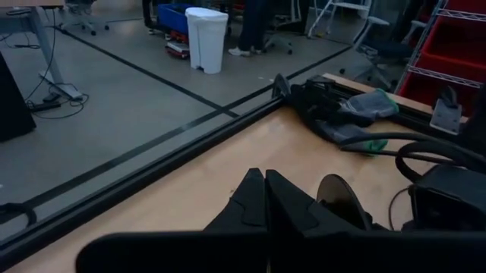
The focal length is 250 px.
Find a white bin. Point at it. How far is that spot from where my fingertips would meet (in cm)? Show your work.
Where the fingertips would meet: at (267, 181), depth ≈ 11.0 cm
White bin: at (206, 20), depth ≈ 237.9 cm
Ahead = object depth − fingertip depth = 237.9 − 11.0 = 226.9 cm
Right of the fingertips ≈ -37.6 cm
Down from the fingertips ≈ -117.3 cm
Straight-line distance = √(ahead² + right² + down²) = √(226.9² + (-37.6)² + (-117.3)²) = 258.2 cm
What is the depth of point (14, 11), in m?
1.741
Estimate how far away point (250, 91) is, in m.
2.452
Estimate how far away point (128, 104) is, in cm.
204.7
